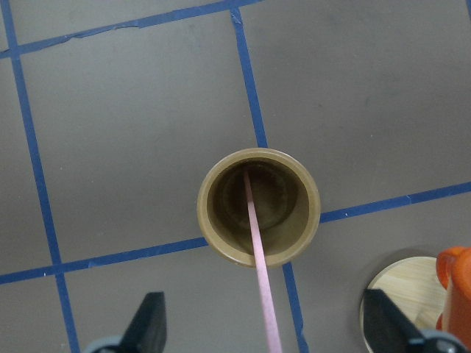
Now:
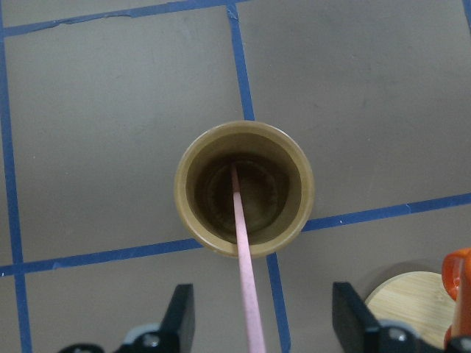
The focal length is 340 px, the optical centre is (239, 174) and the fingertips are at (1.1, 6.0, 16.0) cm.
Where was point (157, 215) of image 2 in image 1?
[178, 215]
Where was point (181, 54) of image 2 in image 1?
[189, 62]
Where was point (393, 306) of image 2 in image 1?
[394, 289]
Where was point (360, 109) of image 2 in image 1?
[362, 108]
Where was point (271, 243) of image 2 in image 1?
[285, 254]
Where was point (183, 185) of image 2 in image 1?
[205, 207]
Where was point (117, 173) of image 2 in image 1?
[138, 180]
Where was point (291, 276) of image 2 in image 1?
[302, 266]
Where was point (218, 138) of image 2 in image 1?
[233, 162]
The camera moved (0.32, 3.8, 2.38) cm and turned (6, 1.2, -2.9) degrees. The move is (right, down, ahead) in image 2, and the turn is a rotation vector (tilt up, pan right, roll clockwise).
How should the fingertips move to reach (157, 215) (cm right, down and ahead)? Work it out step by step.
Match in image 1: (178, 215)
Lens distortion: small
Without the rotation = (178, 215) rotated by (-6, -1.2, 2.9) degrees = (166, 249)
Shift in y = 249 - 215 = 34 px
Pixels from centre = 249 - 174 = 75 px
Depth = (focal length * move down - pixels from centre * move ahead) / shift = (340 * 3.8 - 75 * 2.38) / 34 = (1292 - 178.5) / 34 = 1113.5 / 34 = 32.8 cm
Right of the camera = (x - centre x) * depth / focal length = (157 - 239) * 32.8 / 340 = -7.9 cm
Down from the camera = (y - centre y) * depth / focal length = (215 - 174) * 32.8 / 340 = 4.0 cm
Offset = (right, down, depth) - fingertips = (-7.9, 4.0, 32.8) - (1.1, 6.0, 16.0) = (-9.0, -2.0, 16.8) cm
Is that point where the fingertips would close? no
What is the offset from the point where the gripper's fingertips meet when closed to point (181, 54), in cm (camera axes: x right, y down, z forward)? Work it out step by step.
Match in image 1: (189, 62)
Lens distortion: small
Without the rotation = (189, 62) rotated by (-6, -1.2, 2.9) degrees = (188, 98)
Shift in y = 98 - 54 = 44 px
Pixels from centre = 98 - 174 = -76 px
Depth = (focal length * move down - pixels from centre * move ahead) / shift = (340 * 3.8 - (-76) * 2.38) / 44 = (1292 - (-180.88)) / 44 = 1472.88 / 44 = 33.5 cm
Right of the camera = (x - centre x) * depth / focal length = (181 - 239) * 33.5 / 340 = -5.7 cm
Down from the camera = (y - centre y) * depth / focal length = (54 - 174) * 33.5 / 340 = -11.8 cm
Offset = (right, down, depth) - fingertips = (-5.7, -11.8, 33.5) - (1.1, 6.0, 16.0) = (-6.8, -17.8, 17.5) cm
Is that point where the fingertips would close? no
